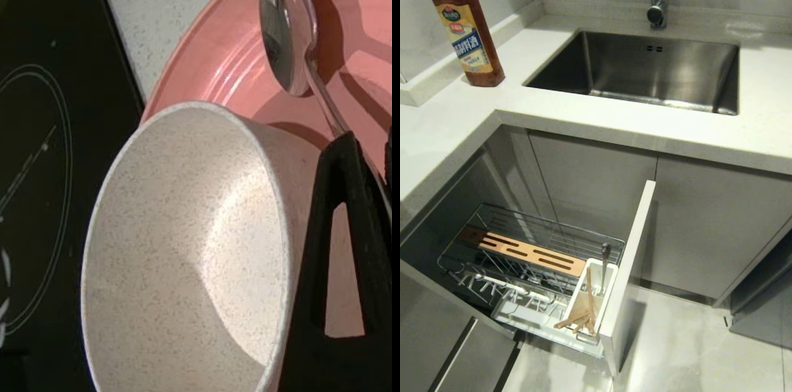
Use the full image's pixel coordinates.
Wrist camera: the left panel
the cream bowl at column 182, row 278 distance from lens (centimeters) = 25
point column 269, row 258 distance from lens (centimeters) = 23
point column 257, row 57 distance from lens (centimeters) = 25
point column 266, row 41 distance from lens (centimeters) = 22
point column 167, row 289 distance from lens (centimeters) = 25
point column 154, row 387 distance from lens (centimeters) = 22
